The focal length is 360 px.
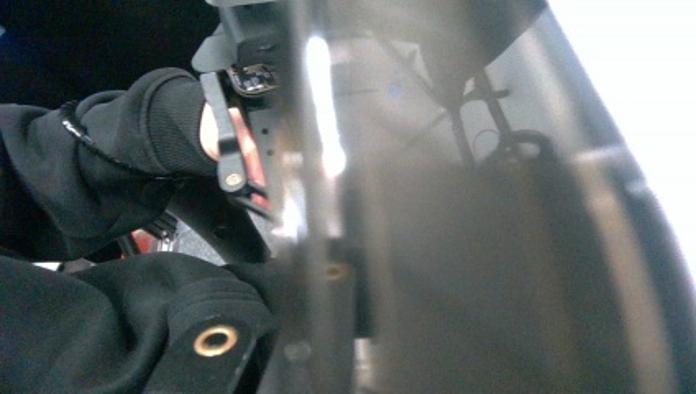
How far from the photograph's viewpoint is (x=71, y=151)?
0.893ft

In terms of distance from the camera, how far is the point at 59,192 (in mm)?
278

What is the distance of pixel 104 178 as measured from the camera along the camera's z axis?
280 mm

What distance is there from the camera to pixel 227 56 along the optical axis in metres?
0.148

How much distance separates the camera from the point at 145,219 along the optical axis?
1.057ft

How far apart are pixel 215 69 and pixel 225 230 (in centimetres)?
32.0

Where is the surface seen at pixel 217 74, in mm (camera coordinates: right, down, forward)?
(-54, -51, 149)

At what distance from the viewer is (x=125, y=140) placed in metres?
0.254

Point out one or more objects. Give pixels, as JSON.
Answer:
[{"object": "glossy plate", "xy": [460, 247]}]

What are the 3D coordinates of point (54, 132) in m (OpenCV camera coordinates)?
(-0.227, -0.050, 0.275)

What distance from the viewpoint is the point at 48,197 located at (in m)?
0.280

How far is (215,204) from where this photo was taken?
420 mm
